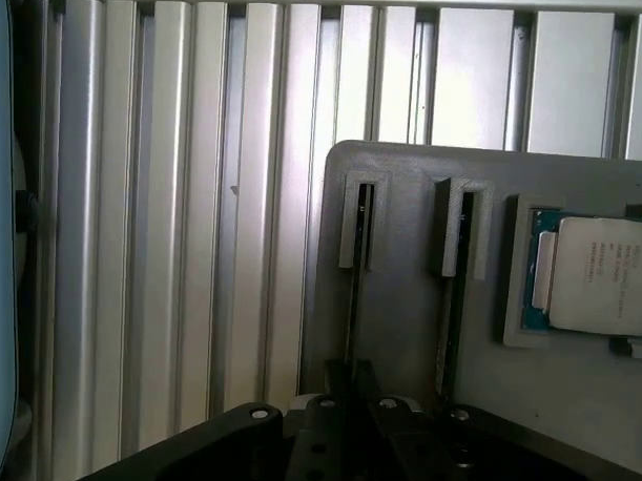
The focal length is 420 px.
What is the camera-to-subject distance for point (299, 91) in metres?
0.18

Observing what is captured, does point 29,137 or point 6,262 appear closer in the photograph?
point 6,262

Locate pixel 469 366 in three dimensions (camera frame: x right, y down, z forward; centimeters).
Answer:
(6.1, 5.2, 17.0)

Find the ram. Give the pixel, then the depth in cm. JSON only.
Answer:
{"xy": [355, 309], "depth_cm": 16.8}

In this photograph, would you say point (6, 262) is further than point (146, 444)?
No

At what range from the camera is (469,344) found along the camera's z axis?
170 mm

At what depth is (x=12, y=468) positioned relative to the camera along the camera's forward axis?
184 mm

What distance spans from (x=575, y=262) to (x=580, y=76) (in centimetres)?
7.9

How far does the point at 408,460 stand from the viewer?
79 millimetres

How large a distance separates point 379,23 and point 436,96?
0.128 feet

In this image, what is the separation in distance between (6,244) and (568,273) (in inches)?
8.15

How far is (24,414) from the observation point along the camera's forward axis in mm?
168

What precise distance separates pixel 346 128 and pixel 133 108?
0.09 meters

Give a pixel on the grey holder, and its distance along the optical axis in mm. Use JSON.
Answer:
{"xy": [400, 335], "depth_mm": 171}

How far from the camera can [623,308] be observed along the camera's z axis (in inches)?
6.05

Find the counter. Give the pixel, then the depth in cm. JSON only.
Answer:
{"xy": [190, 218], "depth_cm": 17.9}

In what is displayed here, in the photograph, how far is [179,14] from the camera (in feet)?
0.58

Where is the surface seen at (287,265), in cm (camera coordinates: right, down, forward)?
(-1.5, 1.1, 17.8)

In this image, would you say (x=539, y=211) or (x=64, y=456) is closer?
(x=539, y=211)

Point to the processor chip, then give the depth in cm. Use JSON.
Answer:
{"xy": [601, 275], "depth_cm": 15.3}

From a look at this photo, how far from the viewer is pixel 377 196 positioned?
0.501 feet
